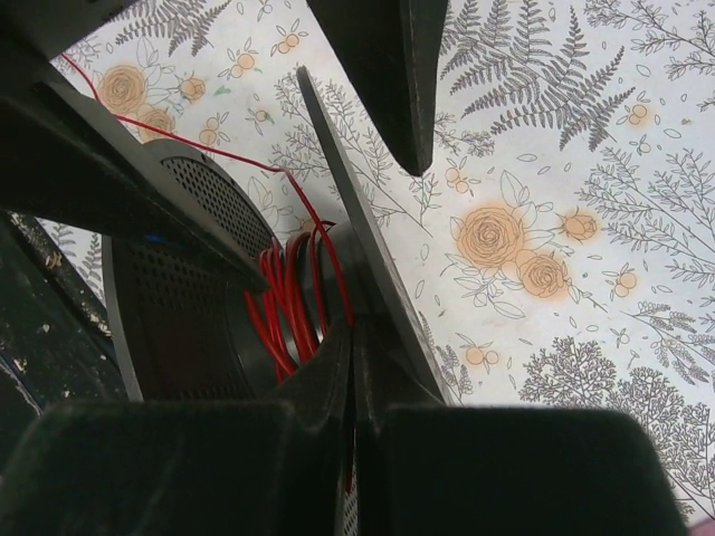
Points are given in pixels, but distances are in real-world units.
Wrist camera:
[INFO] the spot at <570, 35> to the spot at <501, 261> straight line: 15.8 centimetres
[INFO] distance camera to the spot at <468, 207>: 28.9 centimetres
[INFO] closer: the spot at <695, 54> or the spot at <56, 400>: the spot at <695, 54>
[INFO] distance the spot at <468, 207> to the spot at <56, 400>: 32.8 centimetres
[INFO] the spot at <485, 127> camera depth: 29.1 centimetres
[INFO] distance from camera to the spot at <501, 261>: 28.5 centimetres
